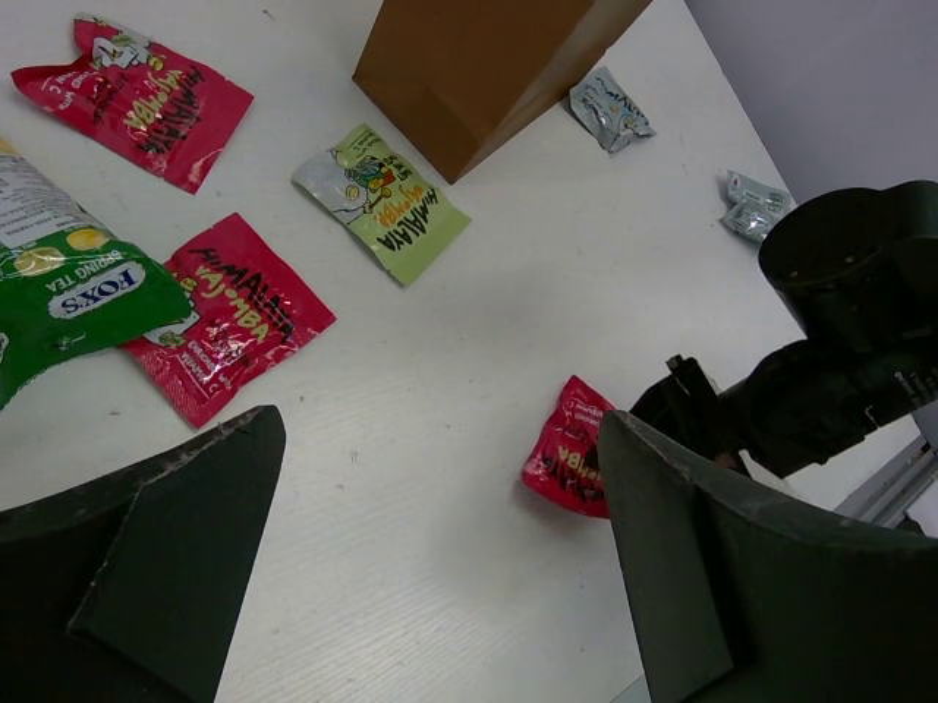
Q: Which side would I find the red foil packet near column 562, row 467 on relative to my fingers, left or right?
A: right
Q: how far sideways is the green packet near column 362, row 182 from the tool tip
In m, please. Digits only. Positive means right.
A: -0.062
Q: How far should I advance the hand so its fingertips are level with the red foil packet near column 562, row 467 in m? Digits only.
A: 0.106
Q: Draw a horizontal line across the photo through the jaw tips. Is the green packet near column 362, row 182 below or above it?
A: above
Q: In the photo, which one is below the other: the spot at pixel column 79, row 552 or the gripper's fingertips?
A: the spot at pixel column 79, row 552
